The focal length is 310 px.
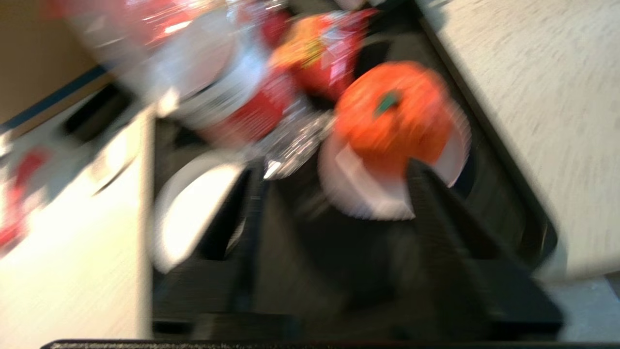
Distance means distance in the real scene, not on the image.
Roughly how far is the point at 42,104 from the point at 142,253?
0.340 m

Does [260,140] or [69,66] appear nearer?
[260,140]

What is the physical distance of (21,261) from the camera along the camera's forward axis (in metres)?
0.390

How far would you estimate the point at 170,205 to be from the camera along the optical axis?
326 mm

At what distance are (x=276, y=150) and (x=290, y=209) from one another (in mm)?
57

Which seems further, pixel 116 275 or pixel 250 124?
pixel 116 275

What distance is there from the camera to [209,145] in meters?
0.347

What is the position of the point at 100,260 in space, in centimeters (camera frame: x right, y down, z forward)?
(-22.8, 9.4, 34.1)

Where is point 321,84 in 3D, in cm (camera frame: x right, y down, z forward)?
(1.2, -8.3, 29.0)

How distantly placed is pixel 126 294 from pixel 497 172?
1.141 ft

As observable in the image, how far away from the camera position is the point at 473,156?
232 mm

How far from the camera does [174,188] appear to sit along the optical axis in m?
0.331

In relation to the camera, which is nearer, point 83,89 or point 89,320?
point 89,320

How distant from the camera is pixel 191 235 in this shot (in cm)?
30.4

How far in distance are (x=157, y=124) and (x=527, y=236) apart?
0.399m

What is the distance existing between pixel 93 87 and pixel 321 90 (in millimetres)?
383

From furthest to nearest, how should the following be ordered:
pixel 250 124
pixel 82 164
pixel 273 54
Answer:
pixel 82 164, pixel 273 54, pixel 250 124

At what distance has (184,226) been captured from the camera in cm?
31.5

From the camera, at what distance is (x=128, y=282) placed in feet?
1.029

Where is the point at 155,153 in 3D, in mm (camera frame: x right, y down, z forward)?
(-184, -25, 375)

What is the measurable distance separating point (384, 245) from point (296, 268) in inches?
2.98

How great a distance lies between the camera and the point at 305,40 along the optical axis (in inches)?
11.51

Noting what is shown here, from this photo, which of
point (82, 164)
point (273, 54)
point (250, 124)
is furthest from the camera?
point (82, 164)
